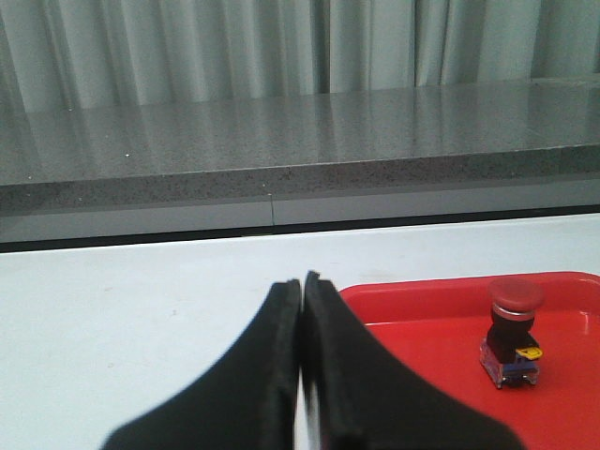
In camera coordinates, the spot at (468,416) has a depth of 0.061 metres.
Between the spot at (93,313) and the spot at (553,71), the one lying at greater depth is the spot at (553,71).
Seen from the camera, the spot at (108,367) lies at a depth of 0.409 metres.
A string stretched from the spot at (292,217) to the spot at (553,71) would measure 0.848 metres.
The spot at (148,30) and the spot at (108,367) are 0.843 metres apart.
From the spot at (526,419) to the spot at (93,313) it is 0.412 metres.
The estimated depth of the spot at (292,217) from the camera is 0.642 metres.
From where the picture was taken, the spot at (526,419) is about 0.324 metres away.
